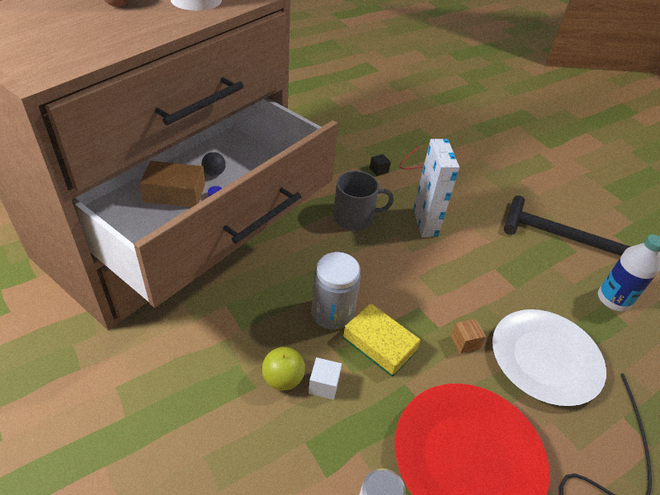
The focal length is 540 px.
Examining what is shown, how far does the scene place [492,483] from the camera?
2.618 ft

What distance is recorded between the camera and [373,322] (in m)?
0.94

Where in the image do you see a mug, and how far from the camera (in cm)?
(357,208), 110.5 cm

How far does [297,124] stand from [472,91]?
817 mm

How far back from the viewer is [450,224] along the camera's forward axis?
46.67 inches

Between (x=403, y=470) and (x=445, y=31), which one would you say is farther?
(x=445, y=31)

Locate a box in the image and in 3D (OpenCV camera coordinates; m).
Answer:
(436,186), at (0.205, -0.117, 1.052)

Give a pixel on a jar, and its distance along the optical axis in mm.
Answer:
(335, 290), 889 mm

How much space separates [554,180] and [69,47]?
108.6cm

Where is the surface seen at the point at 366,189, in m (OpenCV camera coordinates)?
(0.079, -0.125, 1.167)

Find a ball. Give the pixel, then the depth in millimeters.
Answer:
(214,163), 956 millimeters

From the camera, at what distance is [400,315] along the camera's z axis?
1.00 meters

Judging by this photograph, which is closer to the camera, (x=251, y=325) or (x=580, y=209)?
(x=251, y=325)

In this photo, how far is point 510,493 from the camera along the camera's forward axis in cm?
78.6

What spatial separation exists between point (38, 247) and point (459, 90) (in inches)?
46.86

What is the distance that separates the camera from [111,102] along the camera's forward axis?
693 millimetres

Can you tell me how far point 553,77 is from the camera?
1.69 meters

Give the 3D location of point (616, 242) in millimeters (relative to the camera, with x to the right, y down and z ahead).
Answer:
(605, -10, 1148)

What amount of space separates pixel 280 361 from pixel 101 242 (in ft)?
1.04

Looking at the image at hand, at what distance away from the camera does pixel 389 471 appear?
2.192 ft

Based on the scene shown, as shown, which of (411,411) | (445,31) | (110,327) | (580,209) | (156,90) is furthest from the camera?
(445,31)
